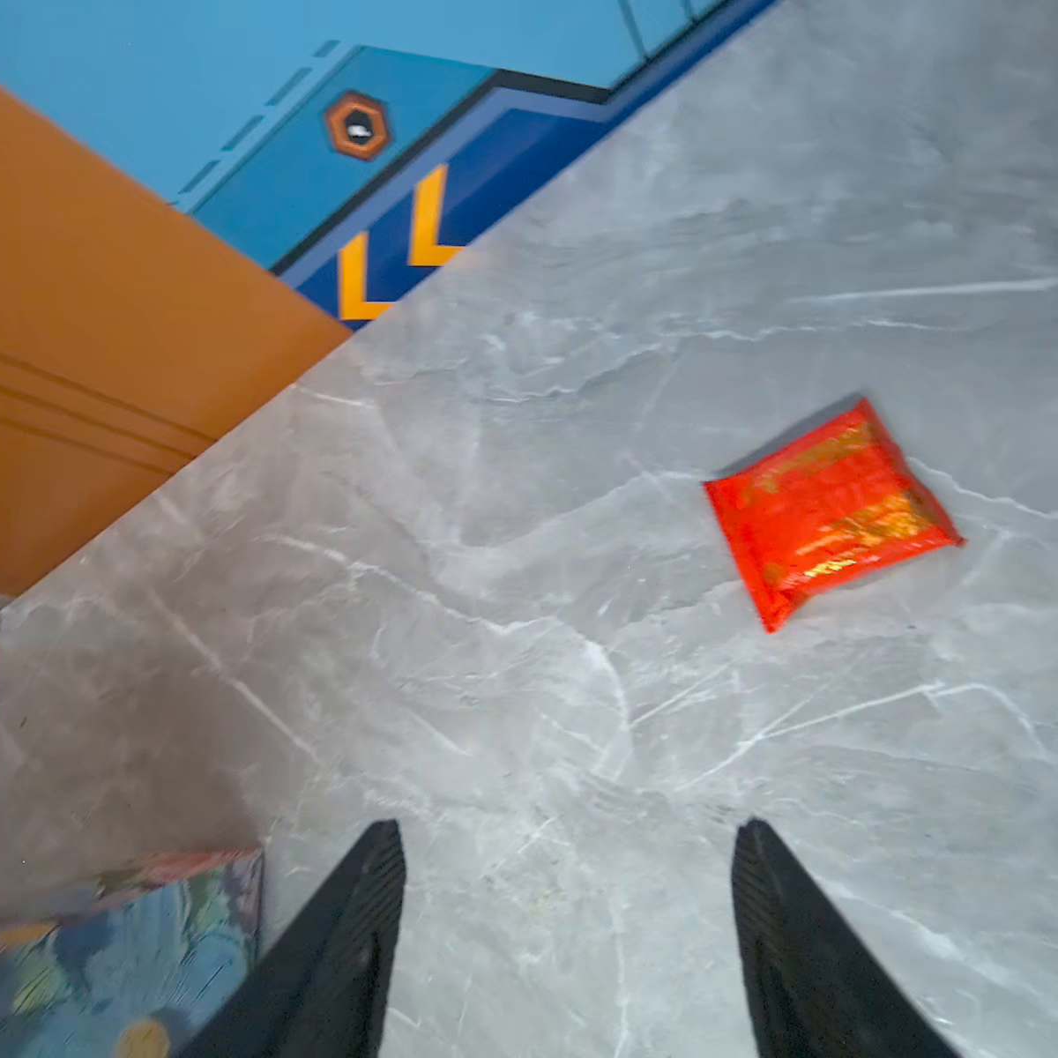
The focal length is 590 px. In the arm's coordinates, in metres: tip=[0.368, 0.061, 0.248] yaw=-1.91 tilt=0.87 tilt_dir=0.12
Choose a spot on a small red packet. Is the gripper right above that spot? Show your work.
Small red packet: pixel (829, 512)
Going straight down, the gripper lands at: (793, 757)
Gap right in the image ≈ 0.030 m
Gap up in the image ≈ 0.109 m
Image right, in the arm's axes = (cos(yaw), sin(yaw)) = (cos(-1.91), sin(-1.91)) = (-0.333, -0.943)
Image up, in the arm's axes = (-sin(yaw), cos(yaw)) = (0.943, -0.333)
Move = gap right × image right + gap up × image up = 0.030 × (-0.333, -0.943) + 0.109 × (0.943, -0.333) = (0.093, -0.065) m
Target = tip + move = (0.368, 0.061) + (0.093, -0.065) = (0.461, -0.004) m
Length of the move = √(0.093² + (-0.065)²) = 0.113 m
Lined up (within 0.02 m)? 0.113 ≥ 0.02, so no
